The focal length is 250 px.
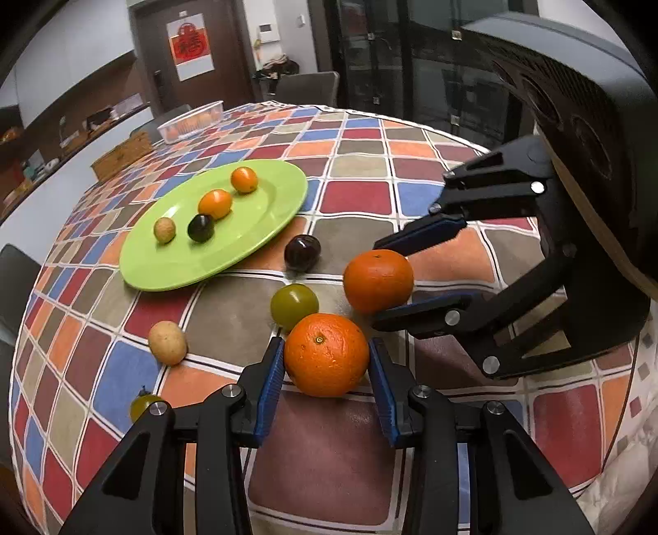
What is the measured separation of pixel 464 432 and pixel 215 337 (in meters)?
0.151

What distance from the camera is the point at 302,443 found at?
0.108 m

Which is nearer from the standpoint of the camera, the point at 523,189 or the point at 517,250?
the point at 523,189

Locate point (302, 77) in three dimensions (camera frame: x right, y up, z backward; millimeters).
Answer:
(-79, 680, -647)

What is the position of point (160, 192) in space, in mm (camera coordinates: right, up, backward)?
(-287, 151, -351)

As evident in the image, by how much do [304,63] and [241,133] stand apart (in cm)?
174.0

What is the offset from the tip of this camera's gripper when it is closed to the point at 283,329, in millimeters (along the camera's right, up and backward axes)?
(-26, 4, -23)

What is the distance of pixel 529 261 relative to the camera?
16.4 centimetres

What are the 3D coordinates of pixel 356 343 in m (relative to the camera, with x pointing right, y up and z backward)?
(0.013, -0.028, -0.108)

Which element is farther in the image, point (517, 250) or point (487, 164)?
point (517, 250)

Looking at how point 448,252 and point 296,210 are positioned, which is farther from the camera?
point 296,210

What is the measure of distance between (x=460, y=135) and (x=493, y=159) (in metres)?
1.341

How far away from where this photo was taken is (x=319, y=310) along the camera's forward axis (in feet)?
0.528

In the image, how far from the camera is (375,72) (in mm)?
1257

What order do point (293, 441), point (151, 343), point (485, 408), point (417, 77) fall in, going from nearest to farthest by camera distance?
1. point (485, 408)
2. point (293, 441)
3. point (151, 343)
4. point (417, 77)

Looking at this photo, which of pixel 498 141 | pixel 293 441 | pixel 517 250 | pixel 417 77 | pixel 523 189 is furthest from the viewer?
pixel 417 77

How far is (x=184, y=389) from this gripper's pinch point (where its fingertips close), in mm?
96

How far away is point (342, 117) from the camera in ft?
1.607

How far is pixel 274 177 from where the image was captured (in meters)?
0.265

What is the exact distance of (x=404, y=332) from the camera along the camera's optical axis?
14.2 cm

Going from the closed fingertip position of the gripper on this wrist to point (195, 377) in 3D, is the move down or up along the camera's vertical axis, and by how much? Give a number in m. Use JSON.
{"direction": "down", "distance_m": 0.027}

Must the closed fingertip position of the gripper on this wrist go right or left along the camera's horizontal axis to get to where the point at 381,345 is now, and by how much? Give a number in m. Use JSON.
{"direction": "right", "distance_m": 0.026}

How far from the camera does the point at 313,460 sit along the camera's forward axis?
0.101 m

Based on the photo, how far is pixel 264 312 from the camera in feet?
0.540

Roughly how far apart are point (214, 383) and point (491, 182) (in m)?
0.199

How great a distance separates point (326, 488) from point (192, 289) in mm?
171

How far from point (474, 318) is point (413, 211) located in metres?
0.153
